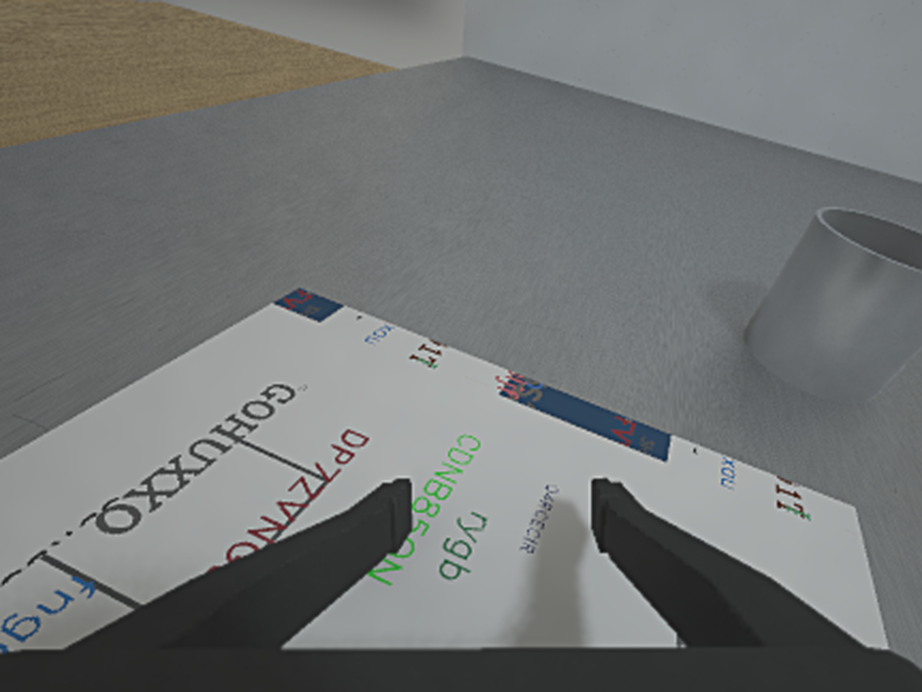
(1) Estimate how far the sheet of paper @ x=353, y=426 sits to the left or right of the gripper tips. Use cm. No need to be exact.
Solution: left by 6cm
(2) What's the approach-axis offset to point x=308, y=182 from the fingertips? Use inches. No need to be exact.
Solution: around 8in
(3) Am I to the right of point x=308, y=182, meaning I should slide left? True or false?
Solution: true
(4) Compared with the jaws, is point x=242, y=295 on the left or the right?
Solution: left
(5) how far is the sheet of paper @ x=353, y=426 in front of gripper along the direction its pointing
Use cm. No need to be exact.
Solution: around 3cm
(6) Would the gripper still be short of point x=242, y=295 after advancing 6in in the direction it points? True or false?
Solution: false
